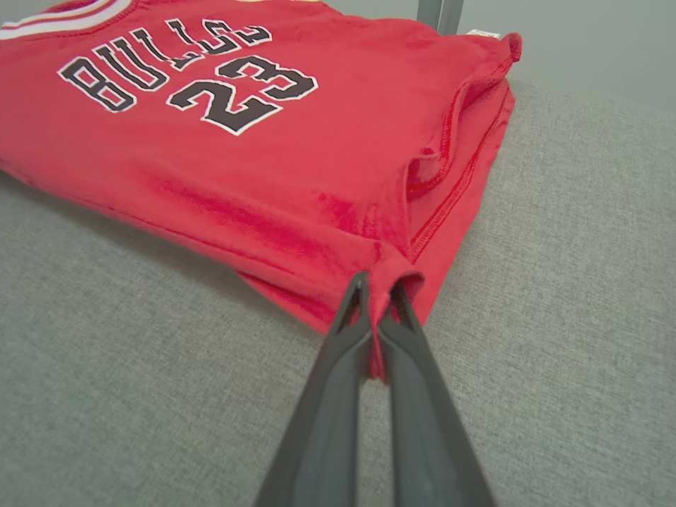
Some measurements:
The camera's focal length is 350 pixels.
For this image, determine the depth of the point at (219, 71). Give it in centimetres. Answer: Approximately 27.4 cm.
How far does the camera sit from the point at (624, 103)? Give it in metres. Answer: Approximately 0.289 m.
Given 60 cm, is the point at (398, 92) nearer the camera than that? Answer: Yes.
